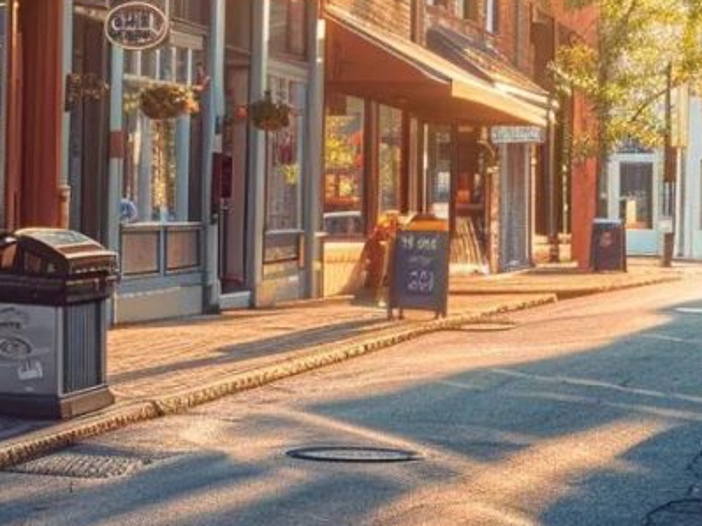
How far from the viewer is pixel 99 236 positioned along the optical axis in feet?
65.8

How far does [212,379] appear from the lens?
1531 centimetres

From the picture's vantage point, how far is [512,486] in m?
10.8

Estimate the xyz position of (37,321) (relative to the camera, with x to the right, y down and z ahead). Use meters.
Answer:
(-1.79, 0.33, 12.56)

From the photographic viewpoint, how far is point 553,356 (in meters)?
18.8

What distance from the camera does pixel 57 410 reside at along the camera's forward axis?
12.5 metres

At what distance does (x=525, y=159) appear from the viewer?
137 ft

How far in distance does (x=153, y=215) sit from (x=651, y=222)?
50.5m

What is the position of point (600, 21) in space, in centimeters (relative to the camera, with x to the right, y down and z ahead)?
(505, -488, 4450)

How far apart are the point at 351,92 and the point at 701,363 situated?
34.5 feet

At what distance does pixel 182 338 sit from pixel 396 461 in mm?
7831

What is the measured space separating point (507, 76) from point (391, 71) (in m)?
11.3

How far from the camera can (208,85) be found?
22950 millimetres

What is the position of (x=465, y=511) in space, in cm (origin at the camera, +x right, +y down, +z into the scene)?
(51, 111, 996)

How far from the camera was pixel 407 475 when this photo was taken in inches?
435

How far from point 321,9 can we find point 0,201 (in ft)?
32.8

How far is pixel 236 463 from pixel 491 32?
29500mm

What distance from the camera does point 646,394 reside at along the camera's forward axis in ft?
51.3
